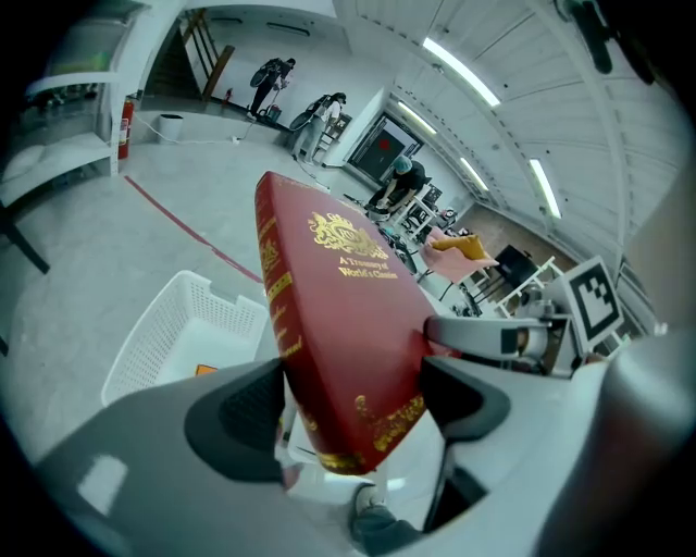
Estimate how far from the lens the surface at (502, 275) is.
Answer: 116.8 inches
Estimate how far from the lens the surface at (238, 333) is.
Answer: 17.5 inches
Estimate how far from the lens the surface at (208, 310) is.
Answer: 14.7 inches
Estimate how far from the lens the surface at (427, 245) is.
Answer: 70.2 inches
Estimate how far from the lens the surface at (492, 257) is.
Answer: 150.4 inches
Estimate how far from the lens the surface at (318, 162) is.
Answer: 123.5 inches
